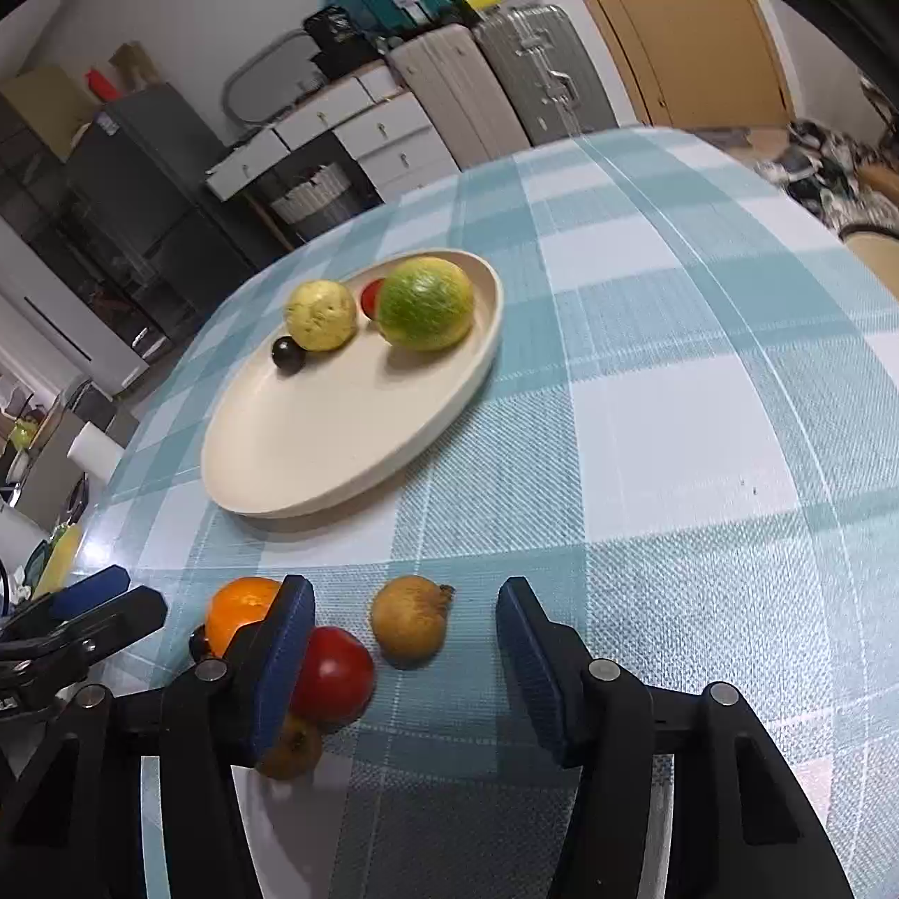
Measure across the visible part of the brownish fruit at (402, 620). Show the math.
Real span ≈ 2.4 cm
Edges: (369, 615), (447, 628)
Span in pixels = √((447 − 369)² + (628 − 615)²) = 79 px
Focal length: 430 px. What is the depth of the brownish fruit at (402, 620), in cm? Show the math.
Depth = focal length × real span / span in pixels = 430 × 2.4 / 79 = 13.1 cm
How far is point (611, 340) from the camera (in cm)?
16.7
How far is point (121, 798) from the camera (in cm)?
4.7
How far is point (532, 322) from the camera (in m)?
0.200
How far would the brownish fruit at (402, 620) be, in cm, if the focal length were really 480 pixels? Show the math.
Depth = focal length × real span / span in pixels = 480 × 2.4 / 79 = 14.6 cm
